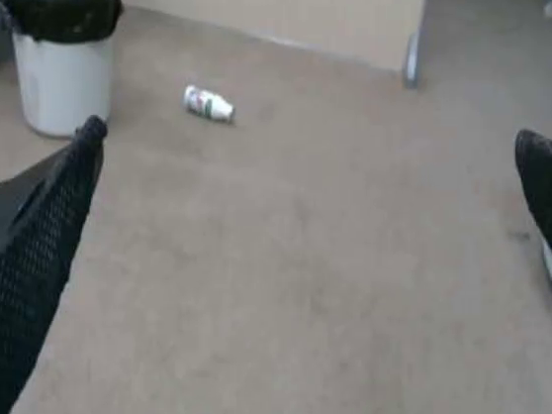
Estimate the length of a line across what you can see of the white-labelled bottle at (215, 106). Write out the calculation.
Actual size ≈ 14.1 cm
Edges: (183, 96), (233, 112)
Size in pixels = √((233 − 183)² + (112 − 96)²) = 52 px
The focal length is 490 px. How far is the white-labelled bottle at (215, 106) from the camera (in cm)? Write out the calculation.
Depth = focal length × actual size / size in pixels = 490 × 14.1 / 52 = 132.9 cm
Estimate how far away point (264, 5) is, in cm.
184.5
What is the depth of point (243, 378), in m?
0.713
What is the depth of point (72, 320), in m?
0.748
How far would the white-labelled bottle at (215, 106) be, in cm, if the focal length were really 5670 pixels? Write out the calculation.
Depth = focal length × actual size / size in pixels = 5670 × 14.1 / 52 = 1537.4 cm
